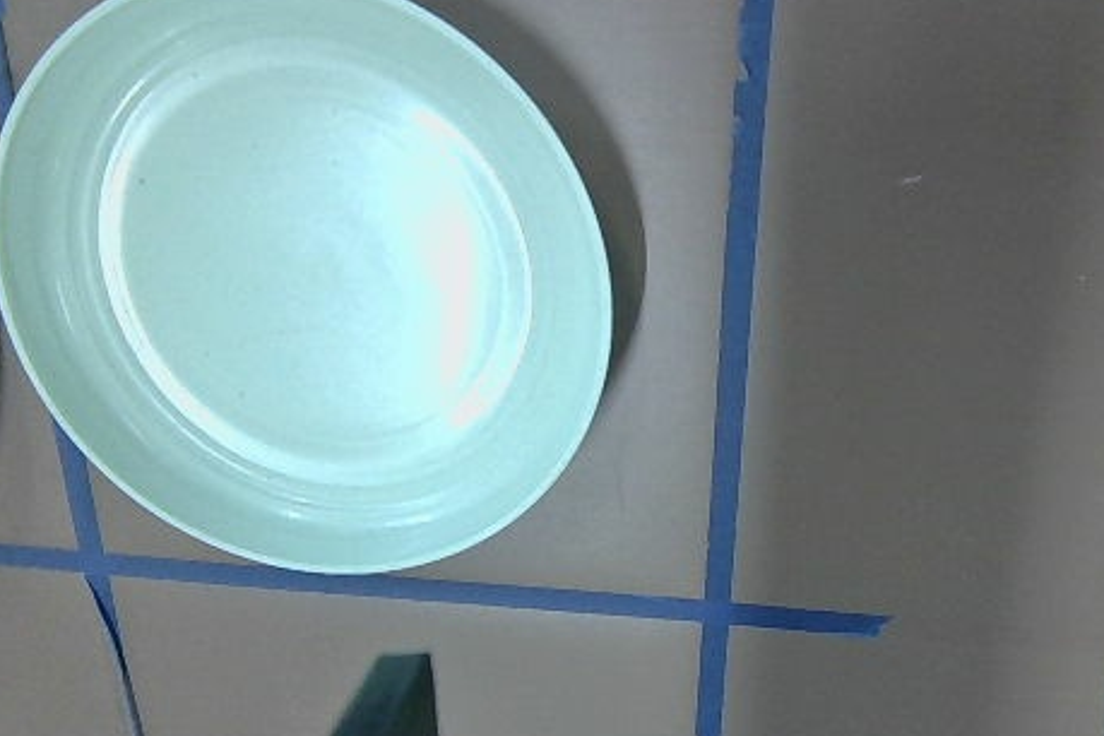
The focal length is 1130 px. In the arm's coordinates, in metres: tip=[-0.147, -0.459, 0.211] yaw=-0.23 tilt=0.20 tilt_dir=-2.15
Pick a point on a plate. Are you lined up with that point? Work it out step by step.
Plate: at (294, 239)
Where the gripper would land: (785, 262)
Error right in the image ≈ -0.158 m
Error up in the image ≈ 0.009 m
Image right, in the arm's axes = (cos(yaw), sin(yaw)) = (cos(-0.23), sin(-0.23)) = (0.974, -0.228)
Image up, in the arm's axes = (-sin(yaw), cos(yaw)) = (0.228, 0.974)
Move = error right × image right + error up × image up = -0.158 × (0.974, -0.228) + 0.009 × (0.228, 0.974) = (-0.152, 0.045) m
Target = tip + move = (-0.147, -0.459) + (-0.152, 0.045) = (-0.299, -0.414) m
Length of the move = √((-0.152)² + 0.045²) = 0.159 m
Lined up (within 0.02 m)? 0.159 ≥ 0.02, so no
